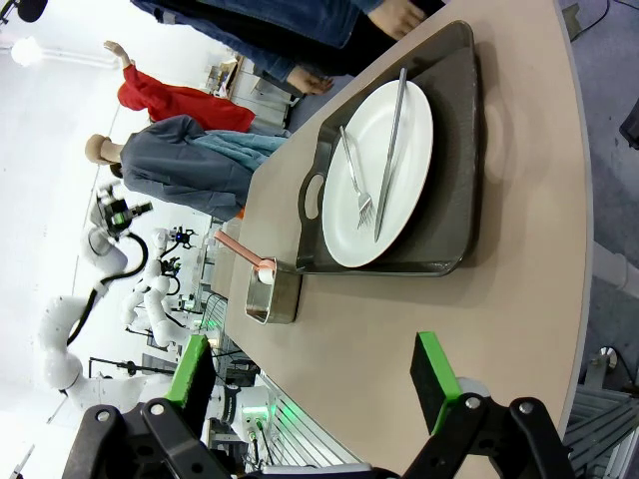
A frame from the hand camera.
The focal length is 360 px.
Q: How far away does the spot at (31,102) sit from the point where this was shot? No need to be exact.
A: 3.59 m.
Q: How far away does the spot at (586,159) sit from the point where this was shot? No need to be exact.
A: 0.21 m.
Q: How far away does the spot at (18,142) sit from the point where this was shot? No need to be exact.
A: 3.53 m.
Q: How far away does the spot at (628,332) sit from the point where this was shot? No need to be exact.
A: 0.77 m.
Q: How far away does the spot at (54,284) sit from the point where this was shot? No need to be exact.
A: 3.80 m.
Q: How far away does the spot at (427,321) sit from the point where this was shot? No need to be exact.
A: 0.35 m.
